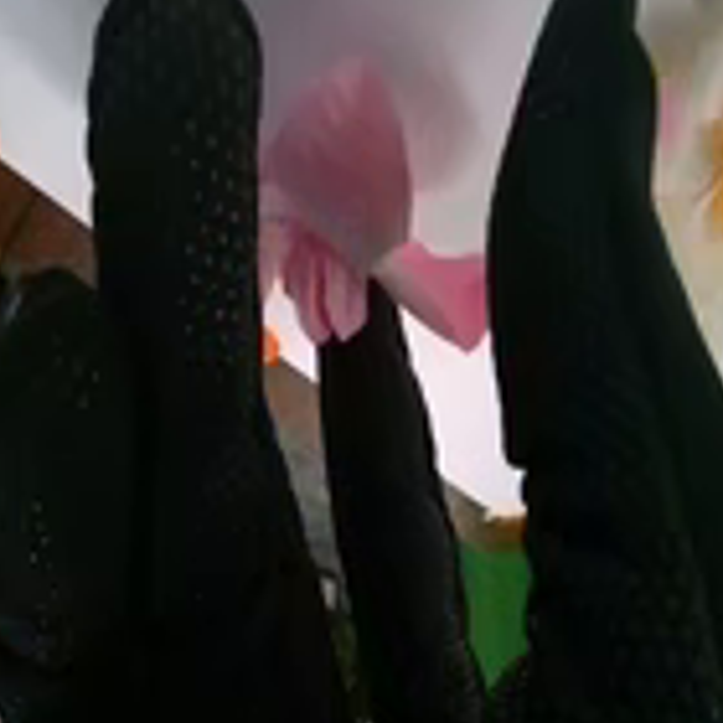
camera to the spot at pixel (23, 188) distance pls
0.139 metres
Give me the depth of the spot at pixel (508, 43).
0.134 metres
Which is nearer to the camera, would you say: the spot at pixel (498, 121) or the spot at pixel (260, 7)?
the spot at pixel (260, 7)
